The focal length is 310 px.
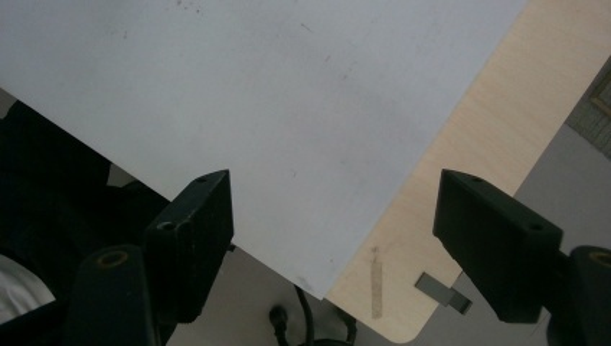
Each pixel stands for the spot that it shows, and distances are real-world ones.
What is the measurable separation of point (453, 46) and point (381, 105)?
10.1cm

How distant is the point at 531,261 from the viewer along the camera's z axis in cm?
7.0

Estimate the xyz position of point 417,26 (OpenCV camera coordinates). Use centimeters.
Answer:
(12.1, -15.7, 33.6)

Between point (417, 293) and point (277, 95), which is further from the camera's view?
point (417, 293)

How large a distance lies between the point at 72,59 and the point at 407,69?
1.188 ft

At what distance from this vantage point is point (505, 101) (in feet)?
1.170

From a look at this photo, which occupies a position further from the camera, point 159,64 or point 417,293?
point 417,293

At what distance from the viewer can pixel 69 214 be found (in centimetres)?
46.0

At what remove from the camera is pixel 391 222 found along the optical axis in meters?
0.363

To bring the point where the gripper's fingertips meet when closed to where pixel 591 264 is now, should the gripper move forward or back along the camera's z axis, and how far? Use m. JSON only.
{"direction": "back", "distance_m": 0.050}

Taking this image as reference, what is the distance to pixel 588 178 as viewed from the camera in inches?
40.30

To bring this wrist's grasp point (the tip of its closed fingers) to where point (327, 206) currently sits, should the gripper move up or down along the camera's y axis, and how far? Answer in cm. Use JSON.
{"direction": "down", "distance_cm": 3.1}

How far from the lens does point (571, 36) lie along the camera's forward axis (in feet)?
1.162

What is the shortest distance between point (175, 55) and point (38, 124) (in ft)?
0.959

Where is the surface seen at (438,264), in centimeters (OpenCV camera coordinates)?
(15.7, 10.8, 36.6)

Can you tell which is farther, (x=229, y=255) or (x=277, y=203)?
(x=229, y=255)

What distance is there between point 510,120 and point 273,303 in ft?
2.985

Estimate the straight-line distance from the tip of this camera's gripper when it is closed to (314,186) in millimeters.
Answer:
229

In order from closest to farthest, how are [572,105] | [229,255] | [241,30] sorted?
[241,30] < [572,105] < [229,255]

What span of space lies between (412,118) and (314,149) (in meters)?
0.111

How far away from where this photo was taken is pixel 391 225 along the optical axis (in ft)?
1.192

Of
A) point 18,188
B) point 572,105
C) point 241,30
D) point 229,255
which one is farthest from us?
point 229,255

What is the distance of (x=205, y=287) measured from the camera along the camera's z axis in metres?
0.082

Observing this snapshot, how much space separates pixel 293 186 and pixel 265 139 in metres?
0.059

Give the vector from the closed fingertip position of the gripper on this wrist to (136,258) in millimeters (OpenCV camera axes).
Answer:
(-44, 12, -47)

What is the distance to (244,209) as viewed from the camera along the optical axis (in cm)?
34.2

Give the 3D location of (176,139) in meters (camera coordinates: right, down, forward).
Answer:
(-0.139, -0.036, 0.339)
